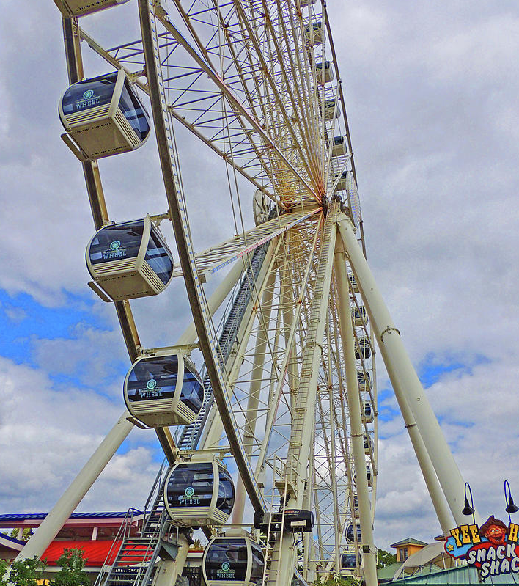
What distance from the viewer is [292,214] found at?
20645 mm

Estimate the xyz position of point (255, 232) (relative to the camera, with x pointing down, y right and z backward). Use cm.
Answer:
(-177, -12, -1745)

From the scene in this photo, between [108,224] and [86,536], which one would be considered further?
[86,536]

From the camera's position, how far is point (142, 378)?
9.98m

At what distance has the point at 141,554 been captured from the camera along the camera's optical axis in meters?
12.8

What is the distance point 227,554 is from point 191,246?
613 centimetres

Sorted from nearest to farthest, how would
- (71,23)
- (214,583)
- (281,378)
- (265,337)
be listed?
(71,23) → (214,583) → (281,378) → (265,337)

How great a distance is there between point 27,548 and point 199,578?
14.1 ft

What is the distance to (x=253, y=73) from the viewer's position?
15.2 meters

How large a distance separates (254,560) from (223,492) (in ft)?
4.98

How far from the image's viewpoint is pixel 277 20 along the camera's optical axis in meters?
15.1

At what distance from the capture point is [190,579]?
46.9 ft

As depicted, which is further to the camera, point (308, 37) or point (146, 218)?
point (308, 37)

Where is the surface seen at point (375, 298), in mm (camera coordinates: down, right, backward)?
(160, 3154, -16228)

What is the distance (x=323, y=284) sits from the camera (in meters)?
16.7

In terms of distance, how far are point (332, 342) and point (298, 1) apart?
12.1 meters

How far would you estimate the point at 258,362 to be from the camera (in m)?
19.7

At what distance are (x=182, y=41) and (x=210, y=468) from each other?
26.3 ft

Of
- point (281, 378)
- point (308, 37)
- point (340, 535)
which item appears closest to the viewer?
point (281, 378)

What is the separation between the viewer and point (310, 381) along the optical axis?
14.1 metres

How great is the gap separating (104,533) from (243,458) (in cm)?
1053

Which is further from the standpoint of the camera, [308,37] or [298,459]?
[308,37]

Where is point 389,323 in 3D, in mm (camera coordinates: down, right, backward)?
(774, 3350, -15388)
